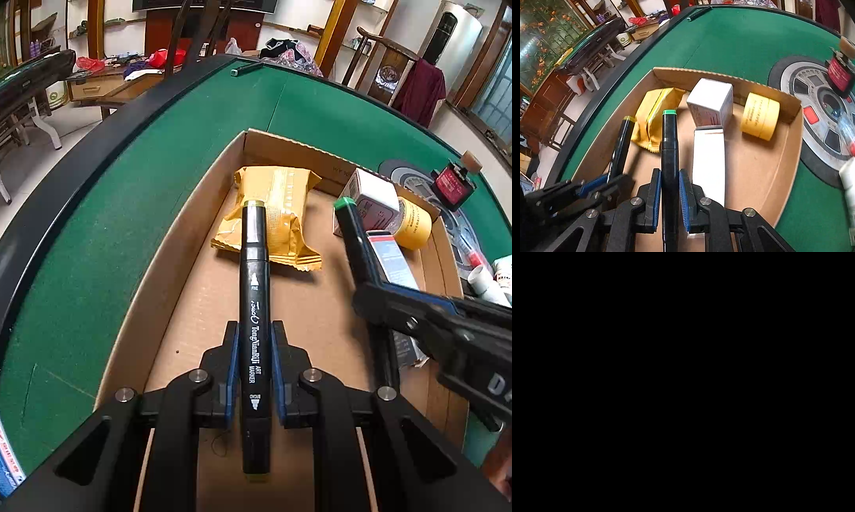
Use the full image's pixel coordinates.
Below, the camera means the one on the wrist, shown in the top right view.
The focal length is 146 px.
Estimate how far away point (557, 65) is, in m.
1.34
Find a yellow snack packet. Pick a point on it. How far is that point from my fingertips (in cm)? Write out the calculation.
Where the fingertips would meet: at (668, 175), depth ≈ 12.9 cm
Yellow snack packet: at (650, 117), depth ≈ 16.0 cm
Forward = object depth - fingertip depth = 16.0 - 12.9 = 3.1 cm
Right of the fingertips ≈ -2.0 cm
Down from the fingertips ≈ -5.6 cm
Straight-line distance = √(forward² + right² + down²) = √(3.1² + (-2.0)² + (-5.6)²) = 6.7 cm
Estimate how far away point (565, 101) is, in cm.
223.1
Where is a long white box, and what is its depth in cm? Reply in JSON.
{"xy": [709, 161], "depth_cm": 11.3}
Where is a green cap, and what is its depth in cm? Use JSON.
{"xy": [669, 151], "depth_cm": 12.1}
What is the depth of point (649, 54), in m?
0.31
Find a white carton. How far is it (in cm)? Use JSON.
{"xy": [711, 104], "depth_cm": 11.8}
